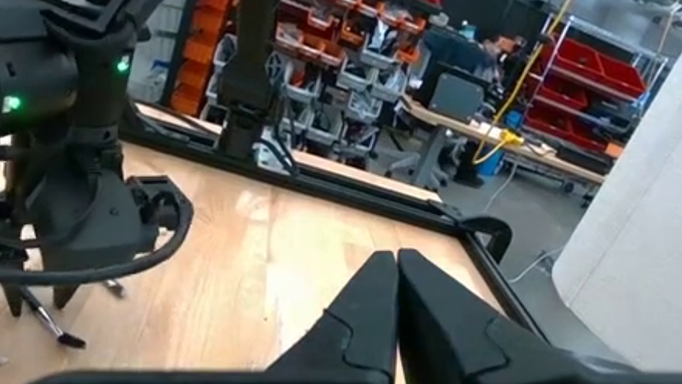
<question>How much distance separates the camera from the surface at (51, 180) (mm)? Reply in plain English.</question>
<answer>The surface at (51, 180) has a depth from the camera of 285 mm.</answer>
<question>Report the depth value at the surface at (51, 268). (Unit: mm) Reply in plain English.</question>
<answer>The camera sees the surface at (51, 268) at a depth of 276 mm.</answer>
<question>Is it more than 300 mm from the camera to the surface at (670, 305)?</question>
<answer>no</answer>
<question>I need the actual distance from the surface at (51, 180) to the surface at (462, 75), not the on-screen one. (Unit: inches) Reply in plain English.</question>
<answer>The segment joining the surface at (51, 180) and the surface at (462, 75) has a length of 86.7 in.</answer>
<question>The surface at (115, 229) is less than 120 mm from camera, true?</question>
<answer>no</answer>
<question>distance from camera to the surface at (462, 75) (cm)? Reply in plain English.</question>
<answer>The range from the camera to the surface at (462, 75) is 229.6 cm.</answer>
